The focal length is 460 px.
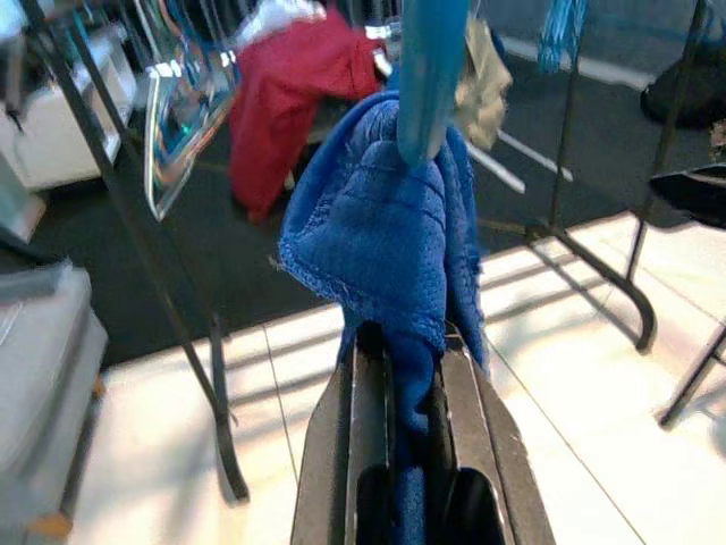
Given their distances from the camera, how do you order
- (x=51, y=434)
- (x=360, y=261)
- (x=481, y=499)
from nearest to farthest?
1. (x=481, y=499)
2. (x=360, y=261)
3. (x=51, y=434)

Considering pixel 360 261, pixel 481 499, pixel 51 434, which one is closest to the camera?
pixel 481 499

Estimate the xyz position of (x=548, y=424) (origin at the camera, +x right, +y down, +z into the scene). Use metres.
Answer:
(0.355, 0.299, 0.891)

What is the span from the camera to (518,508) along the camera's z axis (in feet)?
0.20

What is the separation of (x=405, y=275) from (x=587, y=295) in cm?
120.9

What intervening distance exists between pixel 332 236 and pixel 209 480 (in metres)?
0.91

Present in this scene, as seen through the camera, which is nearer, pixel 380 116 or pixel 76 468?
pixel 380 116

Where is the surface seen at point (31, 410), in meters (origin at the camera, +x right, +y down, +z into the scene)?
(-0.558, 0.233, 0.761)

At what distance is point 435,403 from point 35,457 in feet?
3.02

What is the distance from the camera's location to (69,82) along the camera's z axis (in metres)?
0.60

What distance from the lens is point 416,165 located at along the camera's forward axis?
0.315ft

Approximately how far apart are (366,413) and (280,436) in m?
0.93

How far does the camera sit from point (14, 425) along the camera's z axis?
0.74 m

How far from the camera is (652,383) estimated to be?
94.3 centimetres

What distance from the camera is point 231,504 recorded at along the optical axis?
829 mm

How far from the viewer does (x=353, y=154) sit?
0.375 ft

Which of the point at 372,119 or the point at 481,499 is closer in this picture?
the point at 481,499

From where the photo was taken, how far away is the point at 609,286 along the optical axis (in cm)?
117.2

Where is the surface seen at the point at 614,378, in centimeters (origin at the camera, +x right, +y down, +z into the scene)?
(52.2, 22.7, 96.1)

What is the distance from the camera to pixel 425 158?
95mm

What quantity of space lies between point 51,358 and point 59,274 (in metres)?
0.19

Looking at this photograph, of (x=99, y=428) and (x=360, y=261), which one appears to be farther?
(x=99, y=428)

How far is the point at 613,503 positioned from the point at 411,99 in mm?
912
